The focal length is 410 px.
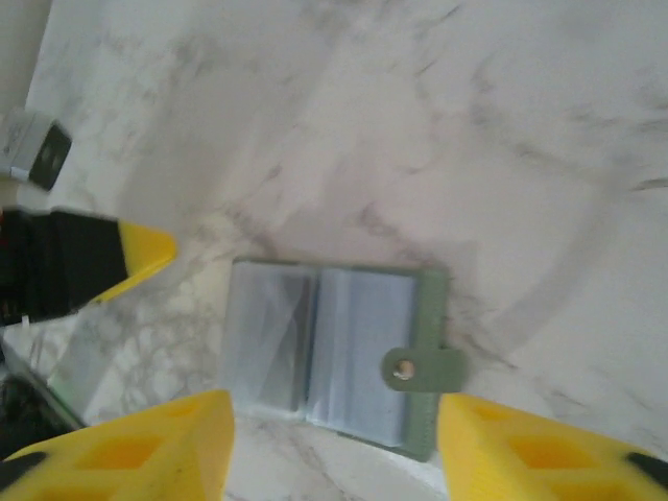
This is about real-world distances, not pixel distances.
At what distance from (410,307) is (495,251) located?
54mm

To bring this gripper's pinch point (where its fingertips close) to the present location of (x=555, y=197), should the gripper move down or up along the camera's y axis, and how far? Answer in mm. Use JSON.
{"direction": "up", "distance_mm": 64}

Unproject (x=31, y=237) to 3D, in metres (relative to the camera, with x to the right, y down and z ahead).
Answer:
(-0.173, -0.009, 0.233)

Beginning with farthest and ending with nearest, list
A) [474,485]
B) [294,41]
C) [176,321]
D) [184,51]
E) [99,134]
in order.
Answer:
[99,134], [184,51], [176,321], [294,41], [474,485]

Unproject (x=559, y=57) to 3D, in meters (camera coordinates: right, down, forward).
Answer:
(0.117, -0.101, 0.211)

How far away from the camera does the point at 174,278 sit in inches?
13.66

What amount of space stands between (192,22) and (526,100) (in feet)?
1.02

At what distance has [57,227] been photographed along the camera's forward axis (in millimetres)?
232

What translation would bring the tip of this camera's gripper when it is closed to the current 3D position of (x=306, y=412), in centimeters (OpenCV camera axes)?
(-1.8, 6.3, 16.2)

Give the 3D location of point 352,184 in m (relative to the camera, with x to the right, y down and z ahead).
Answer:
(0.012, -0.045, 0.267)

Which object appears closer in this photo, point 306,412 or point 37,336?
point 306,412

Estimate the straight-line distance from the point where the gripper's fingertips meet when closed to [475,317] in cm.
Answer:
14.6

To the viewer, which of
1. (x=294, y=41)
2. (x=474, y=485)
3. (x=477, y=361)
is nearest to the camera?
(x=474, y=485)

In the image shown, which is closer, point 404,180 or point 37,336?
point 404,180

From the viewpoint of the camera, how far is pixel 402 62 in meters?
0.26

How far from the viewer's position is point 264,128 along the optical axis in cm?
31.3

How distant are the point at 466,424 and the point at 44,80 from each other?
0.65m

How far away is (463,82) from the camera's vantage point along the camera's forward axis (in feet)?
0.77

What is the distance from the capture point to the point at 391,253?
0.811 feet

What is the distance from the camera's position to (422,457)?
0.22m

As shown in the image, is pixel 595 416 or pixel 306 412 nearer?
pixel 595 416

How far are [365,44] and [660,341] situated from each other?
0.775ft

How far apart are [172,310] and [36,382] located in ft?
0.76

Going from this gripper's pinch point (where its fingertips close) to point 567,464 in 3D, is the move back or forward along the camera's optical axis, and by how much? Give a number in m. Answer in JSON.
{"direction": "back", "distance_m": 0.024}

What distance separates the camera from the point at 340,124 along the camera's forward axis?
0.28 m

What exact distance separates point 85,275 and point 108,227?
31 mm

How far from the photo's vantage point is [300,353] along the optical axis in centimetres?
26.1
